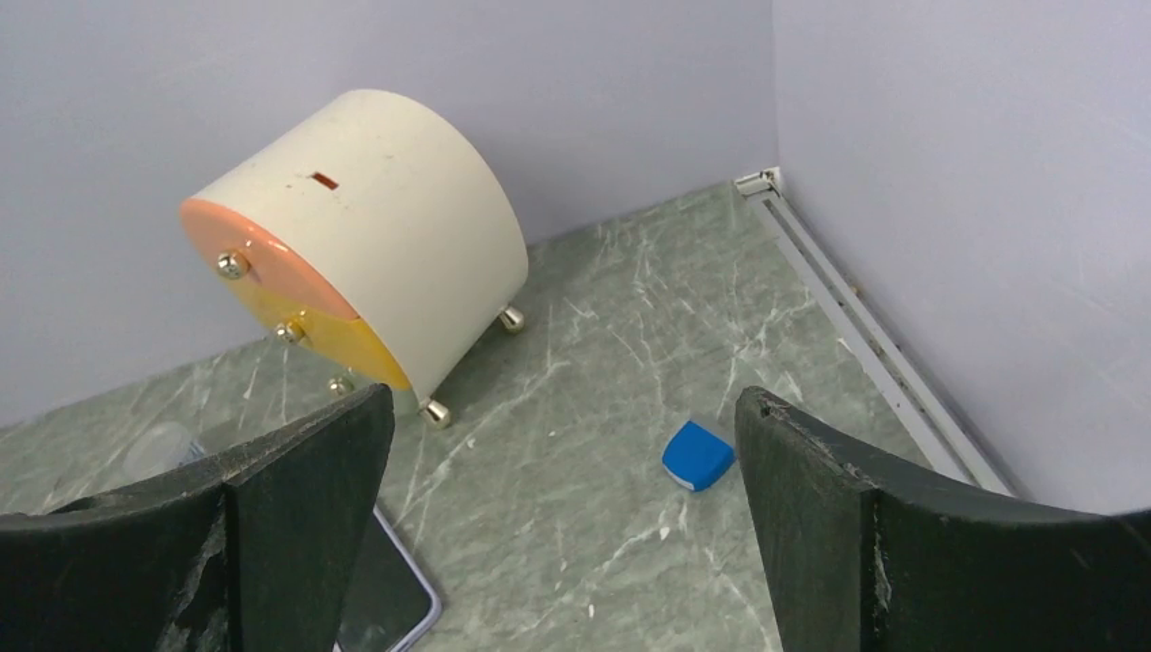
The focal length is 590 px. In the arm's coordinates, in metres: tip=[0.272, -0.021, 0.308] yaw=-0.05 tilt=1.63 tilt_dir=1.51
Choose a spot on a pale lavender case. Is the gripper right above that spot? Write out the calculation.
Pale lavender case: at (384, 592)
Spot straight below the gripper: below the picture
Gap right in the picture ≈ -0.234 m
Gap up in the picture ≈ 0.069 m
Picture right, in the arm's axes = (cos(yaw), sin(yaw)) = (cos(-0.05), sin(-0.05)) = (0.999, -0.050)
Picture up, in the arm's axes = (-sin(yaw), cos(yaw)) = (0.050, 0.999)
Move = gap right * picture right + gap up * picture up = -0.234 * (0.999, -0.050) + 0.069 * (0.050, 0.999) = (-0.230, 0.081) m
Goal = tip + move = (0.272, -0.021) + (-0.230, 0.081) = (0.042, 0.060) m
Length of the move = sqrt((-0.230)^2 + 0.081^2) = 0.244 m
Lined up (within 0.02 m)? 0.244 >= 0.02, so no
